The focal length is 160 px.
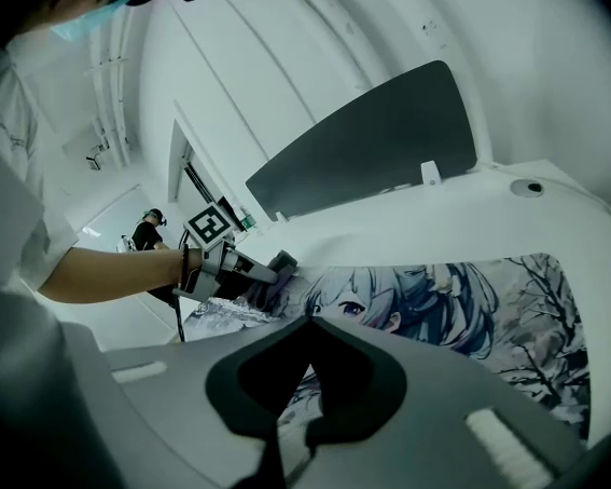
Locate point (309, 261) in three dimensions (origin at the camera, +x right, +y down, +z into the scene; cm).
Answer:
(0.9, 3.8, 35.4)

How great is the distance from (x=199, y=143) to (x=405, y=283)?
4.258 feet

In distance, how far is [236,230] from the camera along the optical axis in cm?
110.6

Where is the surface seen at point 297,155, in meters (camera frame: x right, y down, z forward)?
(-0.025, -0.276, 0.469)

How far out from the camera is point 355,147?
1.197ft

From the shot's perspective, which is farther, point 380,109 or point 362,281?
point 380,109

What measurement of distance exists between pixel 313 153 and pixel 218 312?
51.7 cm

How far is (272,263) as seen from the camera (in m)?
0.323

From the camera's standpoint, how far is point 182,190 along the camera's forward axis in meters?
1.946

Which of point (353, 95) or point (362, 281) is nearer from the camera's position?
point (362, 281)

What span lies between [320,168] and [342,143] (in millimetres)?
109

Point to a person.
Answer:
(149, 228)

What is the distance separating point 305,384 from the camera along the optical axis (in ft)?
0.491

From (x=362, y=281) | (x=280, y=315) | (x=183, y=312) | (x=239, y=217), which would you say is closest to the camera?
(x=362, y=281)

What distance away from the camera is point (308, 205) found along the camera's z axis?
0.602 m

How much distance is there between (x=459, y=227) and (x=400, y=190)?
0.226 m

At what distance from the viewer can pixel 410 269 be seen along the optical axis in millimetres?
195

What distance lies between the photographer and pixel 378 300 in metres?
0.188
